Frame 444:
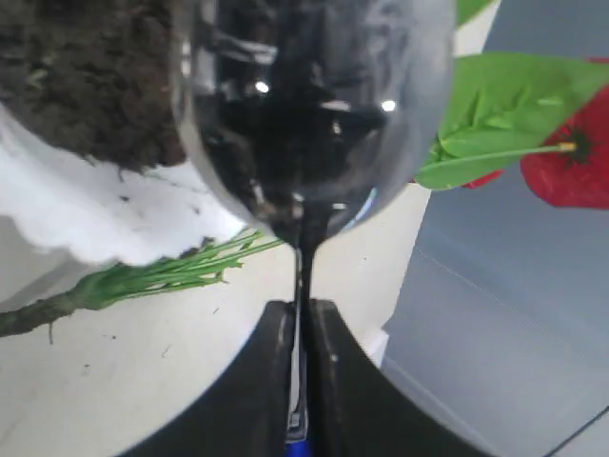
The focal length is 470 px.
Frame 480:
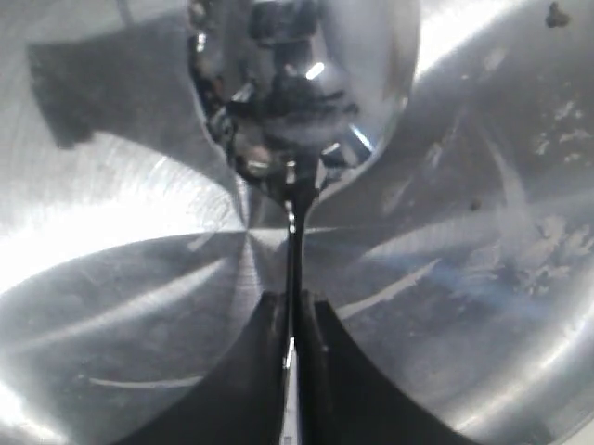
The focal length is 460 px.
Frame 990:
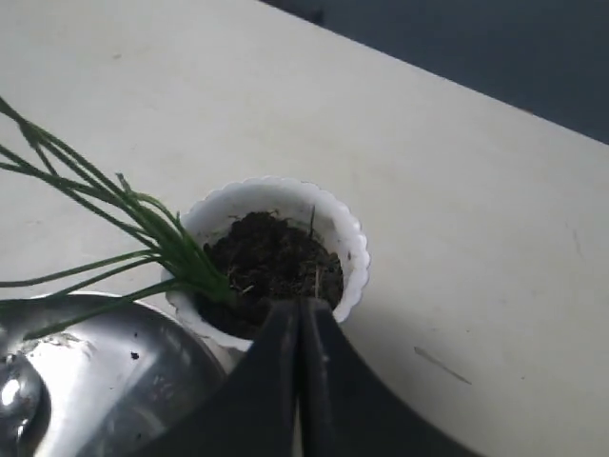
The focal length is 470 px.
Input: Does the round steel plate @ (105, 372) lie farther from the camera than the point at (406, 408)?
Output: yes
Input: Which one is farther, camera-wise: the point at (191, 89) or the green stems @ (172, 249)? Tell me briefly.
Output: Looks like the point at (191, 89).
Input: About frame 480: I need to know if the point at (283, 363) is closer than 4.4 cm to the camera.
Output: no
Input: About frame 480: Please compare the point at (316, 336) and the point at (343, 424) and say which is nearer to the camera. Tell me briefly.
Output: Closer: the point at (343, 424)
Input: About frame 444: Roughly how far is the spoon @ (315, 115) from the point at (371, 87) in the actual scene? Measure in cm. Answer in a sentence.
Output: I get 1.3 cm.
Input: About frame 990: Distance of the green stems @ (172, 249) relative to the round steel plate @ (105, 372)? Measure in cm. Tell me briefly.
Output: Just about 12.9 cm.
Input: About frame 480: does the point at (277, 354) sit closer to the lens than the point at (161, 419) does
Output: no
